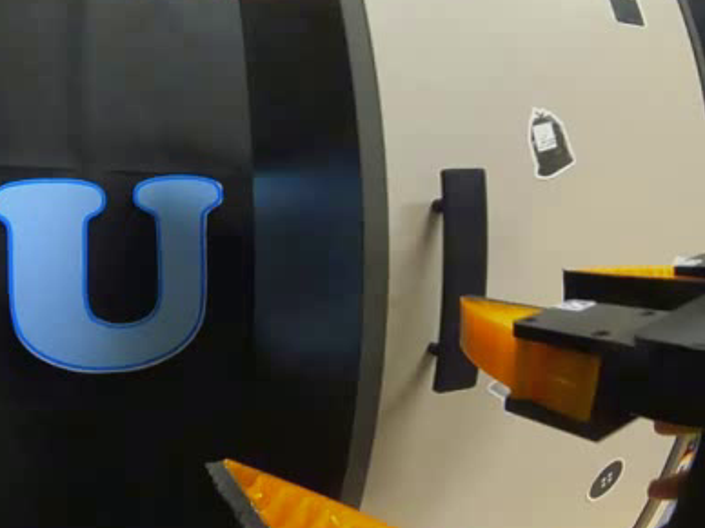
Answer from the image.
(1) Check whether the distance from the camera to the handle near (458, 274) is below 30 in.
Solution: yep
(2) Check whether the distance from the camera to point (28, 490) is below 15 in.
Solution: nope
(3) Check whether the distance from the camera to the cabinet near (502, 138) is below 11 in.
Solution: nope
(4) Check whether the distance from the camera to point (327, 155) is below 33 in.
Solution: yep
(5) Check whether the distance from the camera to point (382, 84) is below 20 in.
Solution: yep
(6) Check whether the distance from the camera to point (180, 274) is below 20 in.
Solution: nope
